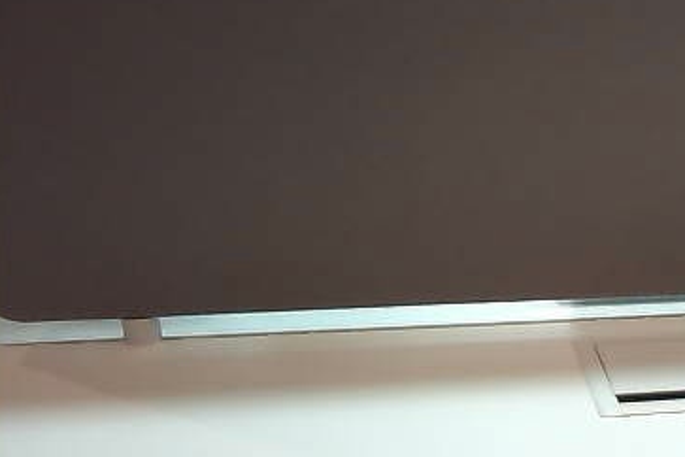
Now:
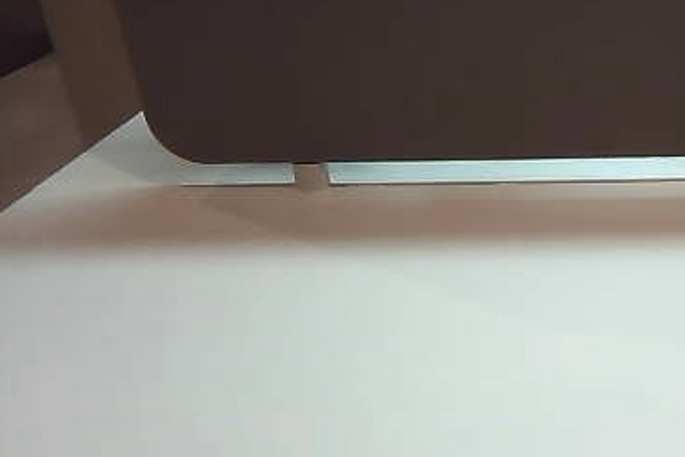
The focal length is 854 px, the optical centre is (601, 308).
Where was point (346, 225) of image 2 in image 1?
[178, 382]
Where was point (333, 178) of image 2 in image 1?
[164, 332]
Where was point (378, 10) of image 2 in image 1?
[216, 170]
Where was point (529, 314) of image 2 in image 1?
out of view
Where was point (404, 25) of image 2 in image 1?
[243, 184]
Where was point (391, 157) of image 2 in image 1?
[229, 310]
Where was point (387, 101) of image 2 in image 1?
[226, 255]
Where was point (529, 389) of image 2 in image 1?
out of view
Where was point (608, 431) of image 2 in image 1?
out of view
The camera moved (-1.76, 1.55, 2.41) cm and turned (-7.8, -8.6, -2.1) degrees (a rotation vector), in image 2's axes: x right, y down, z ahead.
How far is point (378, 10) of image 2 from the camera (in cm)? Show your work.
Same point in image 1: (216, 170)
Lens distortion: small
Without the rotation = (216, 170) rotated by (7.8, 8.6, 2.1) degrees = (359, 46)
Disparity in y = 46 - 10 = 36 px
Pixels from centre = 46 - 308 = -262 px
Depth = (focal length · move down - pixels from centre · move ahead) / disparity = (854 · 1.55 - (-262) · 2.41) / 36 = (1323.7 - (-631.42)) / 36 = 1955.12 / 36 = 54.3 cm
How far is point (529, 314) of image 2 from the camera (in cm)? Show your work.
Same point in image 1: out of view, so can't triangulate
Depth ≈ 46.8 cm
